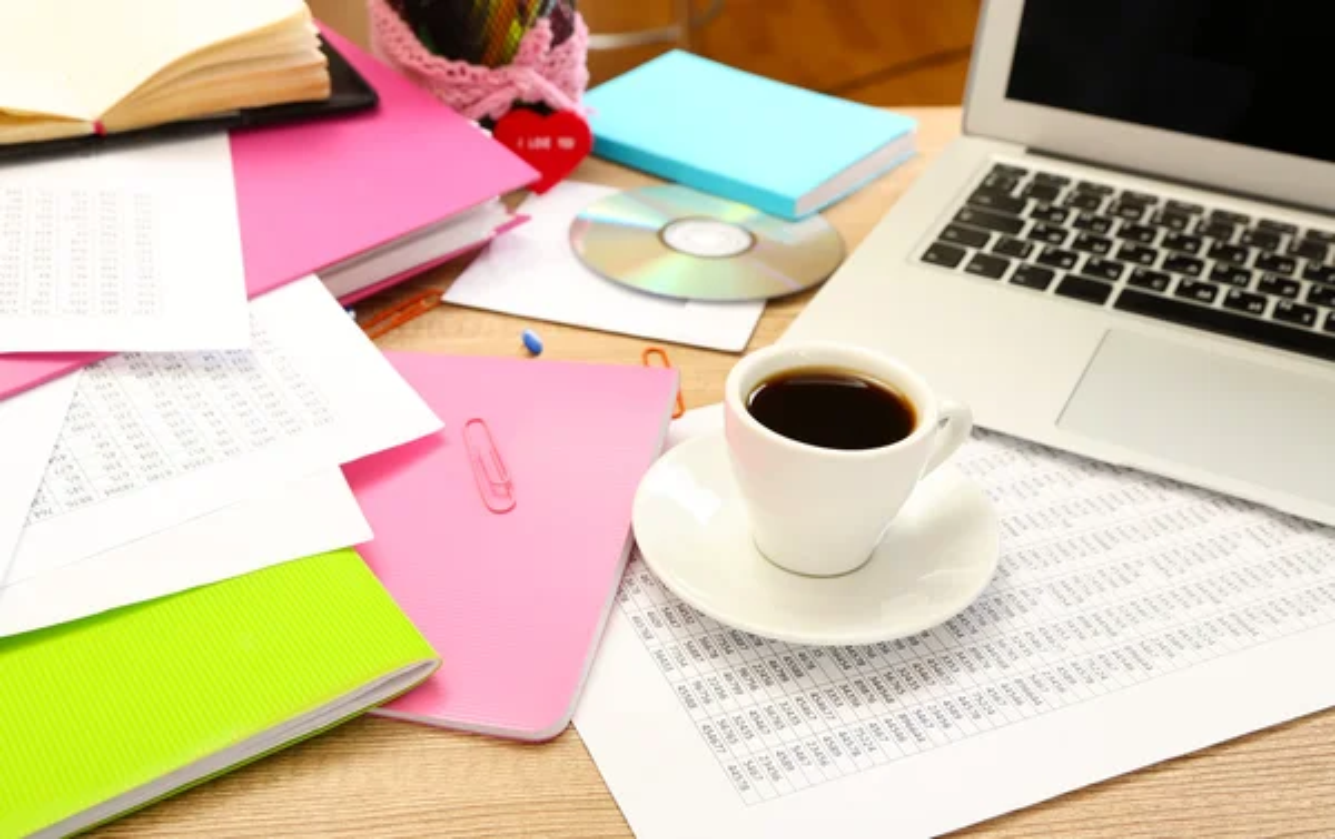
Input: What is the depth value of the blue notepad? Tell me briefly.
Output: I'd say 36.3 in.
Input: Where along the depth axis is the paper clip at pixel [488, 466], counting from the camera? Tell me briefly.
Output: It's roughly 26.6 in from the lens.
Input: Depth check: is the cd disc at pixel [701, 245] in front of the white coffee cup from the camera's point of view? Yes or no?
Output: No
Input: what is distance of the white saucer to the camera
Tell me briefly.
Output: Depth: 23.9 in.
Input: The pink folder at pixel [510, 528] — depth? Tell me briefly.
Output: 25.5 in or so.
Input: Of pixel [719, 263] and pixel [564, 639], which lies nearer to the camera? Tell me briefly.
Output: Pixel [564, 639] is nearer.
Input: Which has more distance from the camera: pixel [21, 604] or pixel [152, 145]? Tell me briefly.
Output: Pixel [152, 145] is the more distant one.
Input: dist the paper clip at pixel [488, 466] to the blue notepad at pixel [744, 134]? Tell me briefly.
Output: About 12.5 in.
